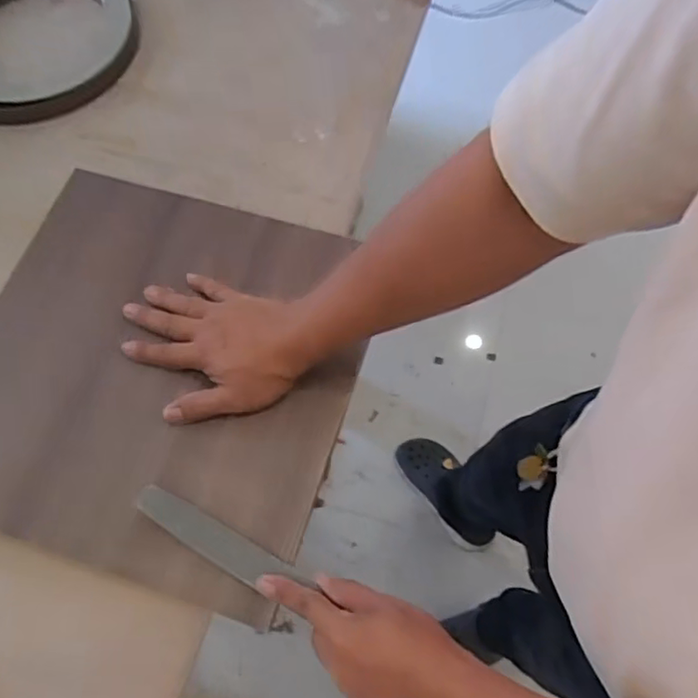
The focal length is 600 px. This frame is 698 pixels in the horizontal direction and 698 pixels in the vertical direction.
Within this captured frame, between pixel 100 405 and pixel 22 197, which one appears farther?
pixel 22 197

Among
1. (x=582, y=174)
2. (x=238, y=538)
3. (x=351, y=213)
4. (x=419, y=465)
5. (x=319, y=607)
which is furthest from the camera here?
(x=419, y=465)

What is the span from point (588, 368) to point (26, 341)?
1155 millimetres

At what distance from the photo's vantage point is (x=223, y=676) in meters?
1.099

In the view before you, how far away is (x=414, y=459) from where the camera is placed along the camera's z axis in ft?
4.114

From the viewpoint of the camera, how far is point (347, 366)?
1.743 feet

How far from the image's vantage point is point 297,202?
2.142 ft

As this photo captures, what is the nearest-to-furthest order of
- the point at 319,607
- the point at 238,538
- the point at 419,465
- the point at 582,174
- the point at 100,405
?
the point at 582,174
the point at 319,607
the point at 238,538
the point at 100,405
the point at 419,465

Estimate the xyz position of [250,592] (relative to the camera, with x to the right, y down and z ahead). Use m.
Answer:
(-0.076, 0.187, 0.442)

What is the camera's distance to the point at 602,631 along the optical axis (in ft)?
1.206

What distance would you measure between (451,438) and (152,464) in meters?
0.947

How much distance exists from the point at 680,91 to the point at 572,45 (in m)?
0.076

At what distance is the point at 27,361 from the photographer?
1.727 ft

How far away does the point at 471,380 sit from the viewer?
1365 millimetres

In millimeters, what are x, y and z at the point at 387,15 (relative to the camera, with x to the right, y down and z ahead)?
(42, -393, 772)

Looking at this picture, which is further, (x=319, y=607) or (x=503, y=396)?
(x=503, y=396)

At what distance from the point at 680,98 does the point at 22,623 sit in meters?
0.529

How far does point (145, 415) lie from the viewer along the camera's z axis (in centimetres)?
51.0

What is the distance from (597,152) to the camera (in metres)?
0.294

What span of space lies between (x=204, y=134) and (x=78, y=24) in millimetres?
252

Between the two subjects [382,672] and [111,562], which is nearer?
[382,672]

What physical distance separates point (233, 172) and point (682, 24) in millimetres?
496

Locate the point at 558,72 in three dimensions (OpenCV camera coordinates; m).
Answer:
(0.100, -0.132, 0.317)
